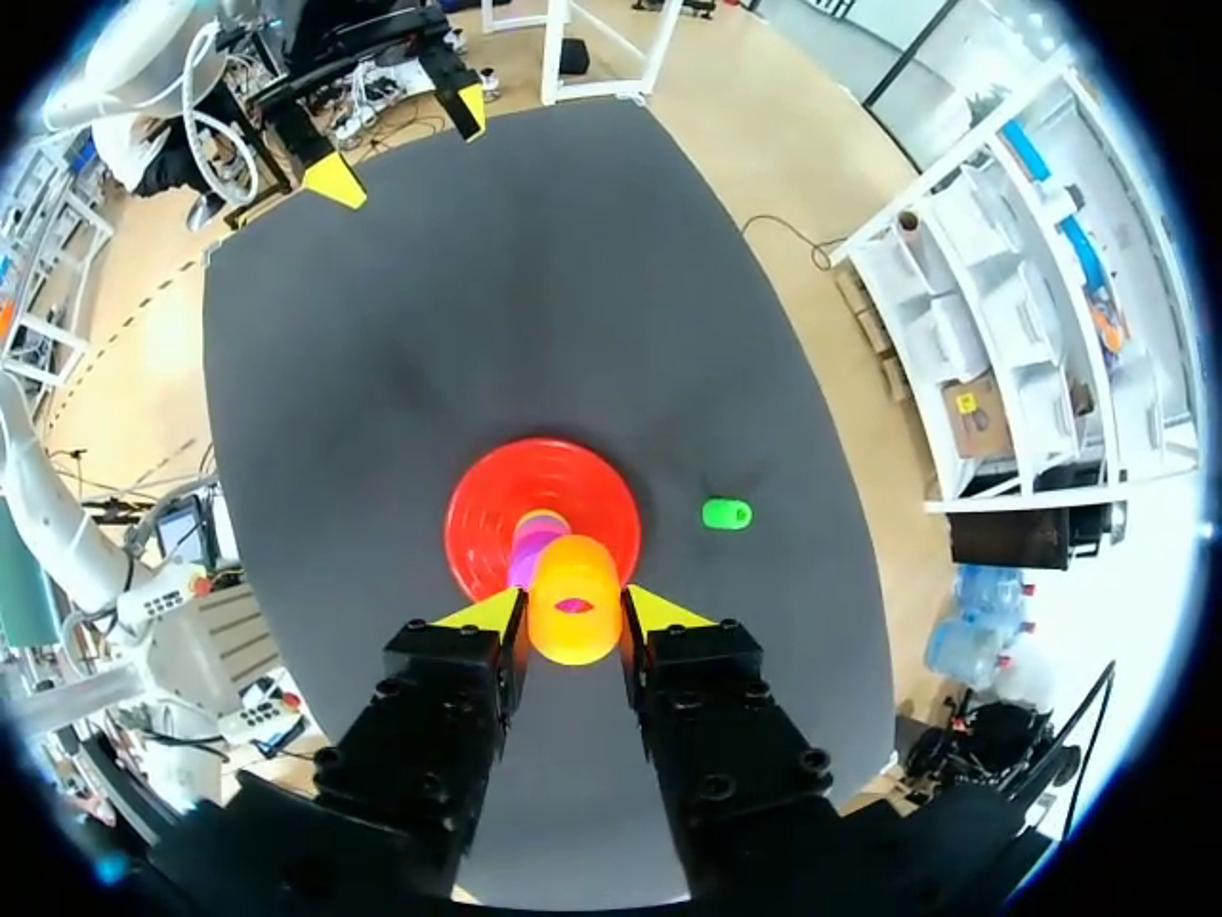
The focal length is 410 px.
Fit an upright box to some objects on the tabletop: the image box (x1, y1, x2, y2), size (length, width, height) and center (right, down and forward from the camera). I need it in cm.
- green plastic cup: [703, 499, 752, 531]; [2.7, 2.7, 5.0]; [10.4, 5.0, 35.8] cm

